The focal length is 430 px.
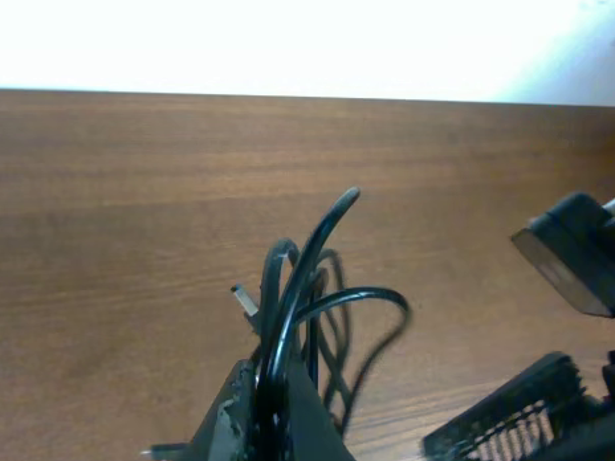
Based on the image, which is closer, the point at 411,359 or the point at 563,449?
the point at 563,449

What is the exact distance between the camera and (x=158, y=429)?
0.338m

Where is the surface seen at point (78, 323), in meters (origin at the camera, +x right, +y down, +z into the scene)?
(-0.195, 0.080, 0.353)

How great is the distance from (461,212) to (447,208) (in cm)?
2.3

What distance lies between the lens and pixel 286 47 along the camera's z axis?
48.7cm

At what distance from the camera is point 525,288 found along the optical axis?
55.2cm

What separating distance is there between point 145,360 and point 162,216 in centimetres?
14.2

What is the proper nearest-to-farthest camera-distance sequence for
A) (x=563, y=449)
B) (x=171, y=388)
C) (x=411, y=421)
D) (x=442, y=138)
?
(x=563, y=449), (x=171, y=388), (x=411, y=421), (x=442, y=138)

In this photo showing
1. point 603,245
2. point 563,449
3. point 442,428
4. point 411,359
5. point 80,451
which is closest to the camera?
point 563,449

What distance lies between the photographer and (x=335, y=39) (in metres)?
0.498

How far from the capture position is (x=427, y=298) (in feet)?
1.613

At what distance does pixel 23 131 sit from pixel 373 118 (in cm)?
42.2

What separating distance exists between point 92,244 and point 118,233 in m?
0.026

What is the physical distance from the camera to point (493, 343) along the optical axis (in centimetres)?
49.6

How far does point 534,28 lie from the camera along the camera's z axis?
22.75 inches

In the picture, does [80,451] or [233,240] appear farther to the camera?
[233,240]

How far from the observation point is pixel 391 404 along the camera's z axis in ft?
1.377

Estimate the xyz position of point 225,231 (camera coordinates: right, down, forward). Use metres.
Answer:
(-0.085, 0.001, 0.441)

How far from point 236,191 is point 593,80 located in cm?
64.4

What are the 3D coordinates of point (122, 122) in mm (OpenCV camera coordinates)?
(-202, -118, 456)

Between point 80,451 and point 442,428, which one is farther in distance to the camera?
point 80,451

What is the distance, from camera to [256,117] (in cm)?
52.7

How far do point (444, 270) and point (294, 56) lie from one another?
308mm
